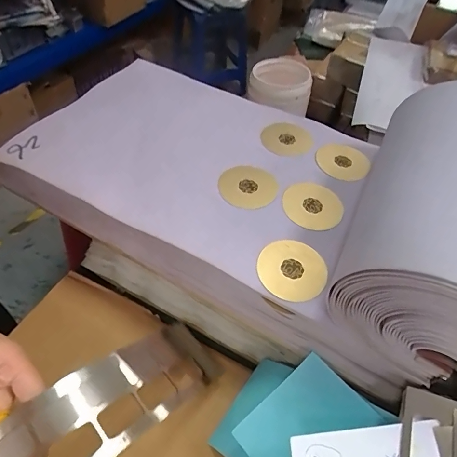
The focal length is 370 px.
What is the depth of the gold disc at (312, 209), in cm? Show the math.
Endpoints: (282, 206), (343, 206)
Actual span ≈ 6.0 cm
Apparent span = 343 - 282 = 61 px
Depth = focal length · actual span / apparent span = 370 · 6.0 / 61 = 36.4 cm
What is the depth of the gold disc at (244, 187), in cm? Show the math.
Endpoints: (217, 186), (278, 186)
Actual span ≈ 6.2 cm
Apparent span = 278 - 217 = 61 px
Depth = focal length · actual span / apparent span = 370 · 6.2 / 61 = 37.6 cm
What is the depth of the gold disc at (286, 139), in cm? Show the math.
Endpoints: (260, 138), (312, 138)
Actual span ≈ 6.1 cm
Apparent span = 312 - 260 = 52 px
Depth = focal length · actual span / apparent span = 370 · 6.1 / 52 = 43.4 cm
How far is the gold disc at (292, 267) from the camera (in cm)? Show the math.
Endpoints: (256, 270), (328, 270)
Actual span ≈ 6.1 cm
Apparent span = 328 - 256 = 72 px
Depth = focal length · actual span / apparent span = 370 · 6.1 / 72 = 31.3 cm
